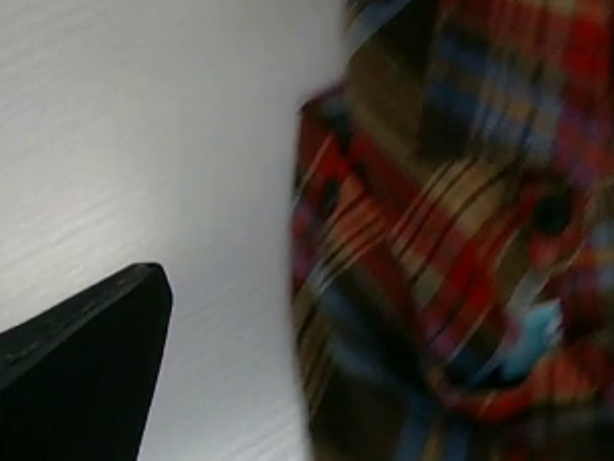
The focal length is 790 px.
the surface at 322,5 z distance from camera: 278 mm
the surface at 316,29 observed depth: 279 mm
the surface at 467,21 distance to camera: 209 mm
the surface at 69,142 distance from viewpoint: 278 mm
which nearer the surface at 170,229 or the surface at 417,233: the surface at 417,233
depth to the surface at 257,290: 292 mm
